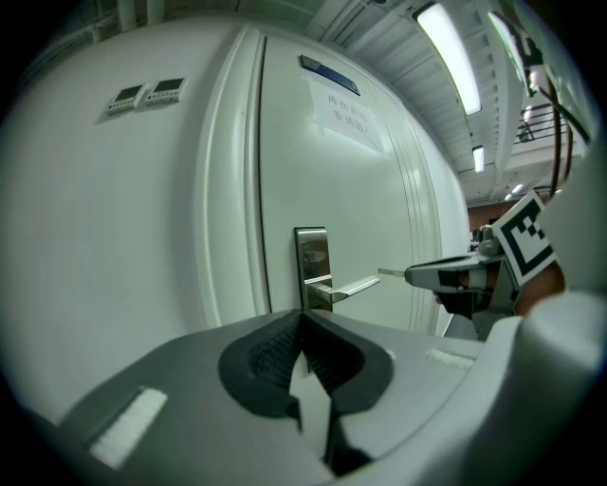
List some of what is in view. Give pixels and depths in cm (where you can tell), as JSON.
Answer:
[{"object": "lock plate", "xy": [310, 255], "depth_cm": 27.0}, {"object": "handle", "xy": [353, 286], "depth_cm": 24.9}, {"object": "key", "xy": [387, 271]}]

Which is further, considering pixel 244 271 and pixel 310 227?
pixel 310 227

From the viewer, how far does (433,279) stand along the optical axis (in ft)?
0.457

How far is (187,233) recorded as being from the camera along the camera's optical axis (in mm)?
183

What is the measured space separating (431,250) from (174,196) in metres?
0.954

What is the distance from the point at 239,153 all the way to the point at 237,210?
109 mm

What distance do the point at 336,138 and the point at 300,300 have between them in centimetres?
41.2

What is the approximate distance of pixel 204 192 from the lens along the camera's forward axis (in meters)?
0.186

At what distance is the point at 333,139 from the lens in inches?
12.94

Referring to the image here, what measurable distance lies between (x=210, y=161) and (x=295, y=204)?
16.7 centimetres

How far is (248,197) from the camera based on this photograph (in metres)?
0.234

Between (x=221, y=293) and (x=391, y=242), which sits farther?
(x=391, y=242)

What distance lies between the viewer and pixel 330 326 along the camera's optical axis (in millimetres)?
79

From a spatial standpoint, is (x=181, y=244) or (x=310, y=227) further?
(x=310, y=227)

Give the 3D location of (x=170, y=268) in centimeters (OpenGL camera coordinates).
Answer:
(-20.0, -4.0, -17.3)

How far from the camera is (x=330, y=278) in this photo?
0.929 feet

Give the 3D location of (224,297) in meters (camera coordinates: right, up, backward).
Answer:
(-0.118, -0.085, -0.197)

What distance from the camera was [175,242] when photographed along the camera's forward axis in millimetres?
178
